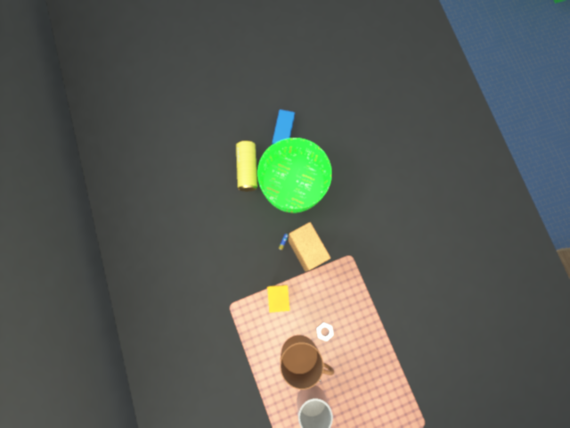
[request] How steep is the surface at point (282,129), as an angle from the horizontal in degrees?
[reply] 0
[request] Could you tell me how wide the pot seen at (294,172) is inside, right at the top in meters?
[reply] 0.19
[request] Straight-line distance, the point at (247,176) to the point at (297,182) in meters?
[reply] 0.15
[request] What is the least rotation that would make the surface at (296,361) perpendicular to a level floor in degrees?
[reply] 90
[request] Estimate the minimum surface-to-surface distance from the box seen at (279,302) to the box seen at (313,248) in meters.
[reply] 0.06
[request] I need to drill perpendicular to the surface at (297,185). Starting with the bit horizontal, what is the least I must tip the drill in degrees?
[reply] 90
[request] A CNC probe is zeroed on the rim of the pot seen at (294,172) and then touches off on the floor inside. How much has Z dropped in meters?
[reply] 0.09
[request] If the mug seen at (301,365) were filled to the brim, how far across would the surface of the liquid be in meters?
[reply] 0.09
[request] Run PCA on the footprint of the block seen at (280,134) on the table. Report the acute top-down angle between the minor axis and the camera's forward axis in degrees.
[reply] 79
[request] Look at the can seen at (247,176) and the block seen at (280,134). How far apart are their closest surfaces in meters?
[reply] 0.05
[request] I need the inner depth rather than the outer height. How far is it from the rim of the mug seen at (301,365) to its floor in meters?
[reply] 0.12
